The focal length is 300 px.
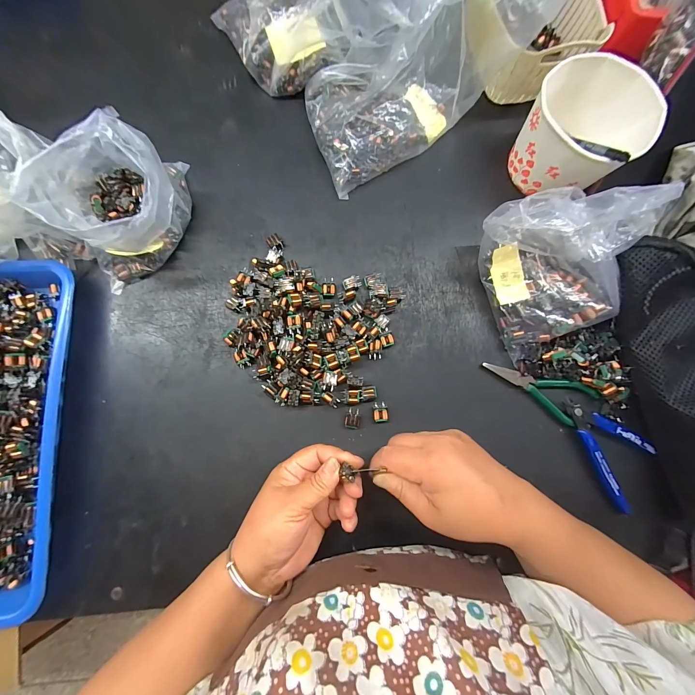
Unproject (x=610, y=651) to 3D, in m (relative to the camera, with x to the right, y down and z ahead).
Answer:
(0.164, 0.190, 0.189)

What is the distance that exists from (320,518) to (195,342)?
221mm

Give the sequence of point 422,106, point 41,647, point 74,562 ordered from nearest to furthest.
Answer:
1. point 74,562
2. point 422,106
3. point 41,647

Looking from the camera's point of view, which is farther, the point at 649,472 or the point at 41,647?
the point at 41,647

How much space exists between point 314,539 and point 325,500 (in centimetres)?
3.2

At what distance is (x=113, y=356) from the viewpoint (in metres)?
0.329

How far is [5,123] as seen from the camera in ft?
0.883

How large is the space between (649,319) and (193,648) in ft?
1.605

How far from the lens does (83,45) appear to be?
37.7 centimetres

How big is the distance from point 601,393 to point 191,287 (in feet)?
1.508

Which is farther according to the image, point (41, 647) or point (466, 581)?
point (41, 647)

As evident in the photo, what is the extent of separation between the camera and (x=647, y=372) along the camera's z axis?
0.296 m

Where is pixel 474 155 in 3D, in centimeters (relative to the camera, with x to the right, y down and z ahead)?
(15.8, -23.9, 37.7)

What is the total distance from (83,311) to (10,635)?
27.83 inches

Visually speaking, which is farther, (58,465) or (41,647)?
(41,647)

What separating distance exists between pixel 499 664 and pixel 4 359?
0.472 metres

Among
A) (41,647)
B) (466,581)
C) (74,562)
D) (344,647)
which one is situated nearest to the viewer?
(344,647)

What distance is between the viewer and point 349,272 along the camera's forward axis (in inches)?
13.55

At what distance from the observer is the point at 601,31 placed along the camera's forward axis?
32.3 cm

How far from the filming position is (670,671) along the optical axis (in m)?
0.171

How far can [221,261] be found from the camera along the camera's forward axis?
34.3 cm

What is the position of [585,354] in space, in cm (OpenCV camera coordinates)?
(24.6, 0.7, 31.2)

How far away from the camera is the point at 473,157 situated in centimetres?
37.6
